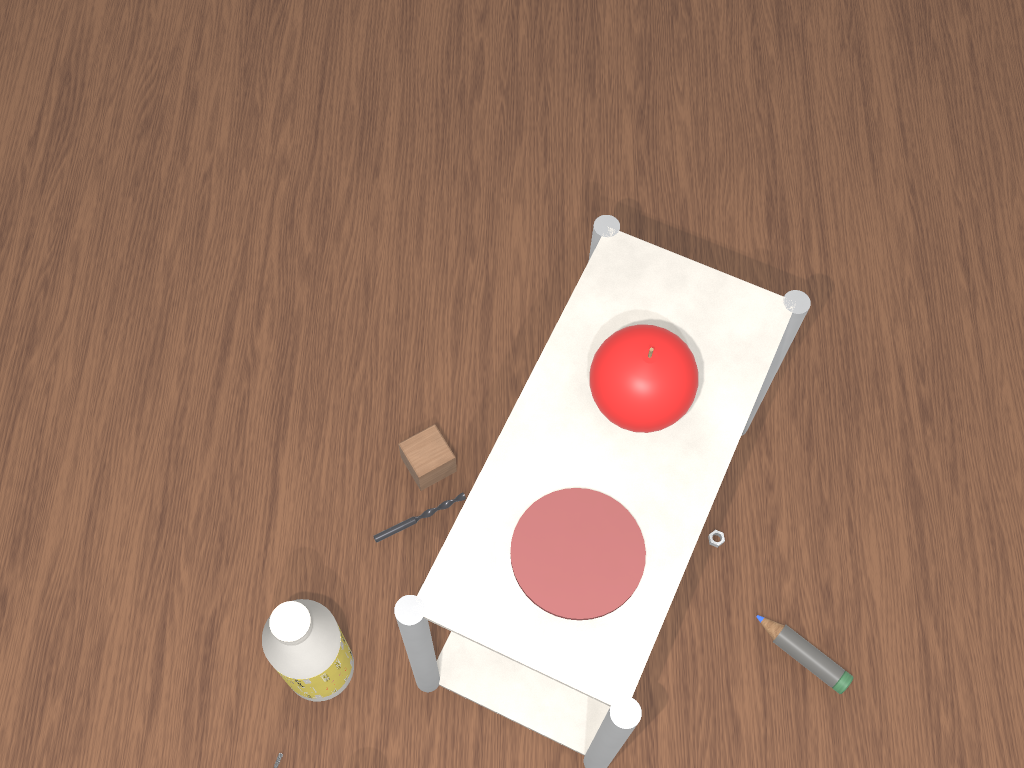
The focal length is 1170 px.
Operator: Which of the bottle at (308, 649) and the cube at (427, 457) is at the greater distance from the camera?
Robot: The cube.
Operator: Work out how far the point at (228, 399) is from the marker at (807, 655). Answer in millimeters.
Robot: 573 mm.
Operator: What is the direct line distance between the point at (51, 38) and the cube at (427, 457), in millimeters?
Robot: 666 mm.
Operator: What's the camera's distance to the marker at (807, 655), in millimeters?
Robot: 992 mm.
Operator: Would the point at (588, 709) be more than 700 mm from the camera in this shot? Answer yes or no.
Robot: Yes.
